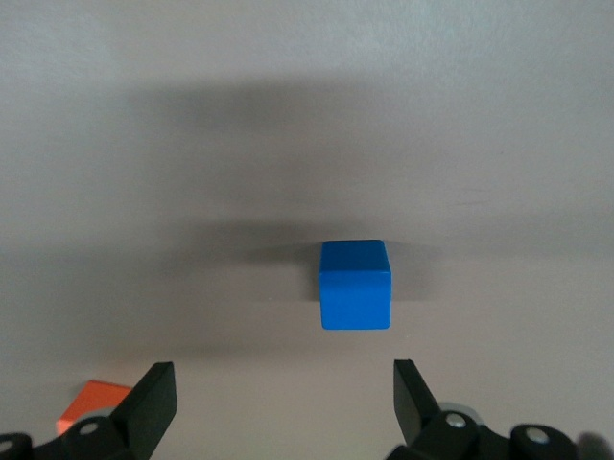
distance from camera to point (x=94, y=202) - 30.0 cm
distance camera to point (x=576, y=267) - 29.1 cm
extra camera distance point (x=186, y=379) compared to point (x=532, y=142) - 11.7 cm
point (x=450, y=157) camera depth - 26.5 cm
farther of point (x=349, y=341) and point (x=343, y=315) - point (x=349, y=341)
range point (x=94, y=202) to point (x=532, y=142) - 33.5 cm
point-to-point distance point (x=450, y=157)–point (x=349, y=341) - 18.1 cm
